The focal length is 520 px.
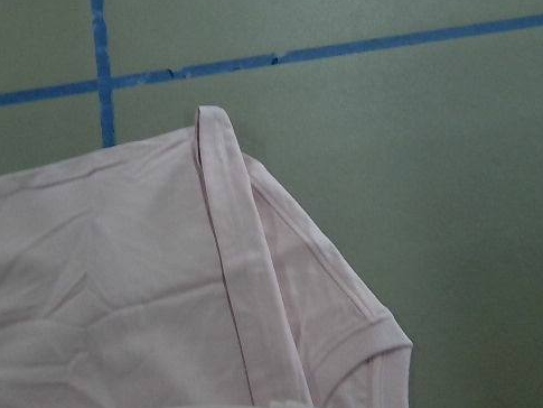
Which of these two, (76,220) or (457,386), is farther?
(76,220)

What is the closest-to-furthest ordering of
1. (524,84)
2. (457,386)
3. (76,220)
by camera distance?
(457,386) → (76,220) → (524,84)

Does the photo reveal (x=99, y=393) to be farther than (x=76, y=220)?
No

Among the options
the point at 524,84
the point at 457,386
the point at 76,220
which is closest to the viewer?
the point at 457,386

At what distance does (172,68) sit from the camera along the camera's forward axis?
1.263 ft

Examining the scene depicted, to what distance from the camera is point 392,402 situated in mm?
312

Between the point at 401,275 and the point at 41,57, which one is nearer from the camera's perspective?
the point at 401,275

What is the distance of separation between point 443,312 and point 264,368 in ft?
0.390

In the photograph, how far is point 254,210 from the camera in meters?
0.348

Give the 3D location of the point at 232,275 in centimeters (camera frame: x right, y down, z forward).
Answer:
(-2.5, 4.6, 33.6)

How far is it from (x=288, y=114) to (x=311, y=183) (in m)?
0.055

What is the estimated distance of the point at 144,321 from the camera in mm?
330

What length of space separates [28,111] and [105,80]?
59 mm

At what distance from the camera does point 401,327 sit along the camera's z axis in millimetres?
326

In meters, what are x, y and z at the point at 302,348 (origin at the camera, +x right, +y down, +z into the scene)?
(0.020, 0.090, 0.323)

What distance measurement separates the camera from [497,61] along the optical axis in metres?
0.385

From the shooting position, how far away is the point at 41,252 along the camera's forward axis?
0.344 m

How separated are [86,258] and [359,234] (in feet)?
0.592

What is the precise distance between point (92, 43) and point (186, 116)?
0.096 m

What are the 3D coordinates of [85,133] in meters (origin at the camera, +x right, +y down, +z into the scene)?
(-0.131, -0.050, 0.370)

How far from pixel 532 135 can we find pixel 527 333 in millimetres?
140

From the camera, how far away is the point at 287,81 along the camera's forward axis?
0.380m

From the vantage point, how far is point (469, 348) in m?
0.322
